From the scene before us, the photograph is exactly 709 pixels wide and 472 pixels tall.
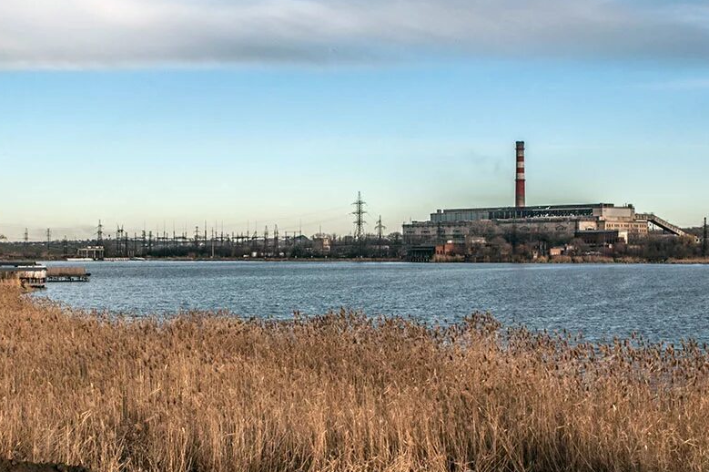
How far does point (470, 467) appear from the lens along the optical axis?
9741mm

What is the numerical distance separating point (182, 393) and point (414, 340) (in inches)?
258

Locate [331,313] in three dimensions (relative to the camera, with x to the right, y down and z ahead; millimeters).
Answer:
(-470, 1603, 19878)

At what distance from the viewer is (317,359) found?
50.4 feet

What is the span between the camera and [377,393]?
12.4 m

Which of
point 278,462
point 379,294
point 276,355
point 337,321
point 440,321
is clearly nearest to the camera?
point 278,462

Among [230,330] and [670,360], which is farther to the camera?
[230,330]

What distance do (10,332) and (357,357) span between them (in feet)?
21.6

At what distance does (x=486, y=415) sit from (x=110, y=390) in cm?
464

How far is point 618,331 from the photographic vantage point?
1226 inches

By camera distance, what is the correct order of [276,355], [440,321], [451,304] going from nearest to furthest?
[276,355] → [440,321] → [451,304]

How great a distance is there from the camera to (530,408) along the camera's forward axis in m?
10.8

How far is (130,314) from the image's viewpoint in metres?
28.3

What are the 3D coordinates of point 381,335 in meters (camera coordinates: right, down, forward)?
(0.49, 1.79, 17.34)

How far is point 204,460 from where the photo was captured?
9.20m

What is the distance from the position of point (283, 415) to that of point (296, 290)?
54465 mm

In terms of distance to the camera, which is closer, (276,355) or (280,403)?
(280,403)

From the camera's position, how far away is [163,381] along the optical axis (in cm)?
1221

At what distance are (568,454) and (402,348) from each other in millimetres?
6615

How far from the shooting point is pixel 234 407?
10.4 metres

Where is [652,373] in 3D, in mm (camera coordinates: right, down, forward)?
(3935, 1814, 12892)

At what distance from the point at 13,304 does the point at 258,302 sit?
19.1 meters

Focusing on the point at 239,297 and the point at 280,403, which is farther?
the point at 239,297
